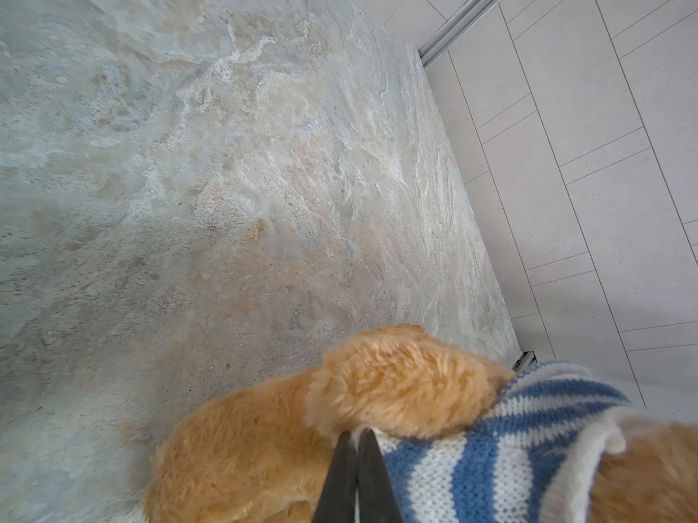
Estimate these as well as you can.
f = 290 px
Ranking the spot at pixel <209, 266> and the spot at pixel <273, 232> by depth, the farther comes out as the spot at pixel <273, 232>.
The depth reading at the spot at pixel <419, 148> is 57 centimetres.
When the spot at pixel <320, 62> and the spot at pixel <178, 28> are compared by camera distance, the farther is the spot at pixel <320, 62>.
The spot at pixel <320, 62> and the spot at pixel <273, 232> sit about 28 centimetres from each other.
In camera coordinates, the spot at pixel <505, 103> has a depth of 66 centimetres.
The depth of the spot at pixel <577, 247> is 60 centimetres.
